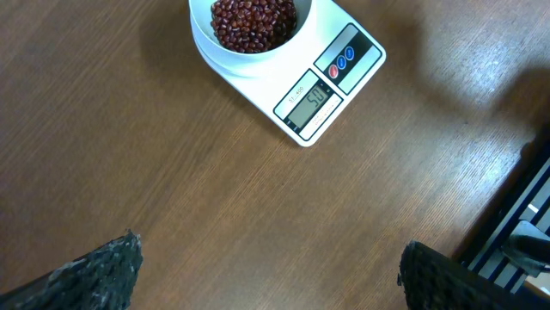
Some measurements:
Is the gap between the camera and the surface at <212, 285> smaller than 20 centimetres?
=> No
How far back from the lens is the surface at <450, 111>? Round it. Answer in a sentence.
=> Measured from the camera, the surface at <450, 111> is 35 centimetres away.
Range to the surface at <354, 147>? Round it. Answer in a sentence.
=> Measured from the camera, the surface at <354, 147> is 34 centimetres away.
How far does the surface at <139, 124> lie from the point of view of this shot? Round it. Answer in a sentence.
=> From the viewpoint of this photo, the surface at <139, 124> is 35 centimetres away.
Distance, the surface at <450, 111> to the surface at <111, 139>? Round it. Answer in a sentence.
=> As the crow flies, the surface at <450, 111> to the surface at <111, 139> is 43 centimetres.
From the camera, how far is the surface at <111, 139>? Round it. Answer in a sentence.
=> Along the camera's viewing axis, the surface at <111, 139> is 35 centimetres out.
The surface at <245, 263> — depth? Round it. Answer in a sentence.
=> The image puts the surface at <245, 263> at a depth of 34 centimetres.
